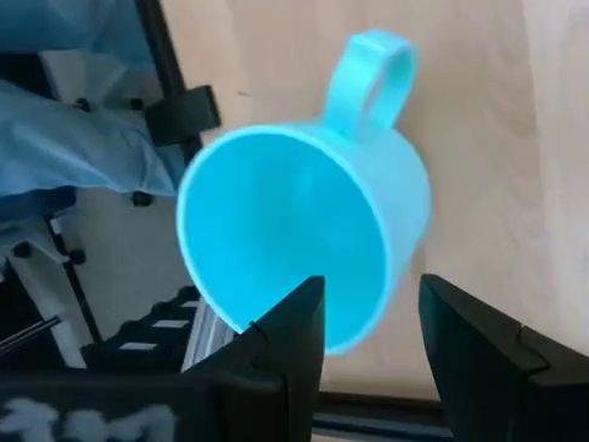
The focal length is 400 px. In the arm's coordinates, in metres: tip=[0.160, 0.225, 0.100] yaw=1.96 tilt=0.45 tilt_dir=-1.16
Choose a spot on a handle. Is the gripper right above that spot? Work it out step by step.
Handle: pixel (367, 74)
Going straight down, the gripper lands at: (395, 259)
Offset right in the image ≈ -0.014 m
Offset up in the image ≈ 0.055 m
Image right, in the arm's axes = (cos(yaw), sin(yaw)) = (cos(1.96), sin(1.96)) = (-0.379, 0.925)
Image up, in the arm's axes = (-sin(yaw), cos(yaw)) = (-0.925, -0.379)
Move = offset right · image right + offset up · image up = -0.014 · (-0.379, 0.925) + 0.055 · (-0.925, -0.379) = (-0.046, -0.034) m
Target = tip + move = (0.160, 0.225) + (-0.046, -0.034) = (0.114, 0.191) m
Distance to move = √((-0.046)² + (-0.034)²) = 0.057 m
Lined up (within 0.02 m)? 0.057 ≥ 0.02, so no
